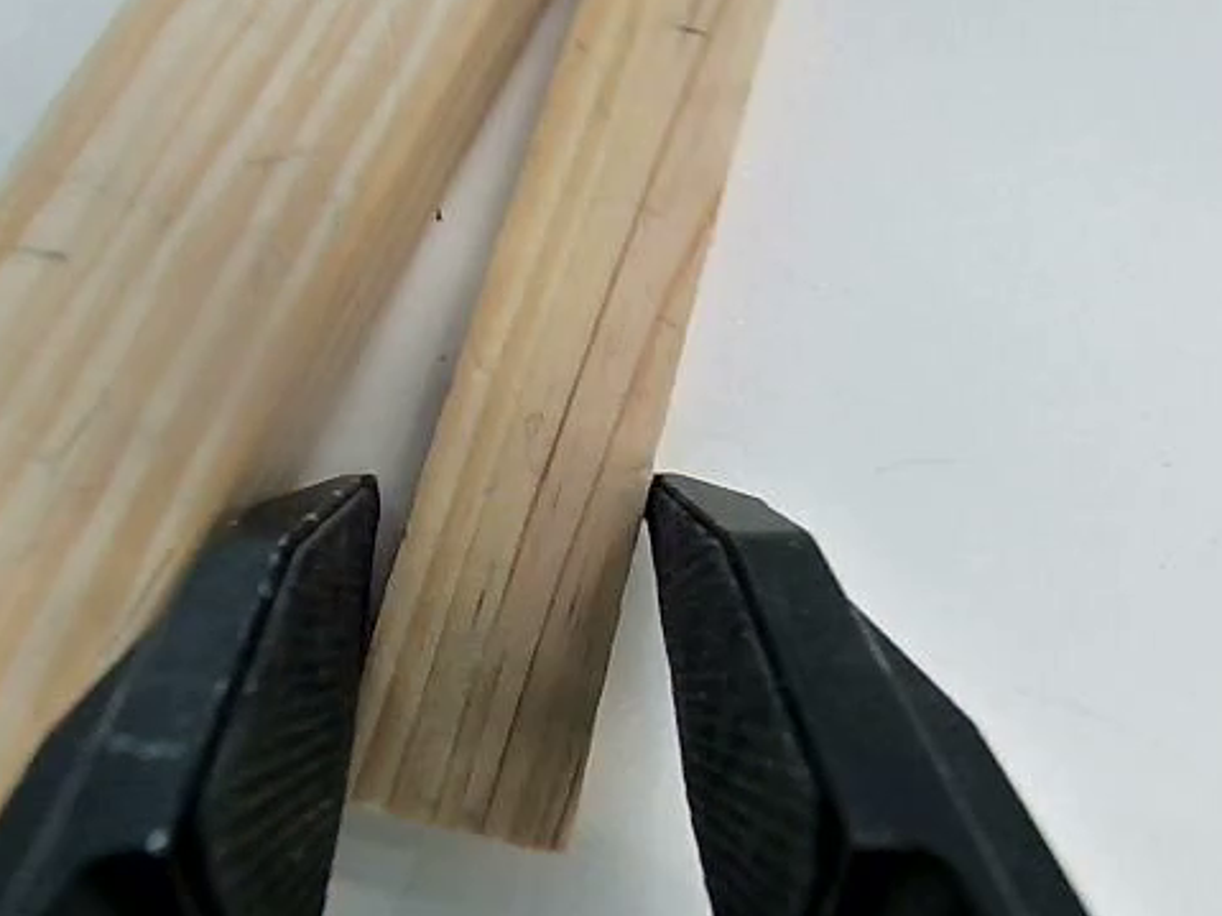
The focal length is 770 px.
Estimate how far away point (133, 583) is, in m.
0.082
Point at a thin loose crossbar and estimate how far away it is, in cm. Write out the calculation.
Pixel: (585, 269)
Edges: (480, 294), (682, 346)
Apparent span = √((682 − 480)² + (346 − 294)²) = 209 px
Physical span ≈ 2.7 cm
Depth = focal length × physical span / apparent span = 770 × 2.7 / 209 = 9.9 cm
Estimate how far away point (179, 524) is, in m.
0.084
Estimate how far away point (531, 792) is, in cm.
8.9
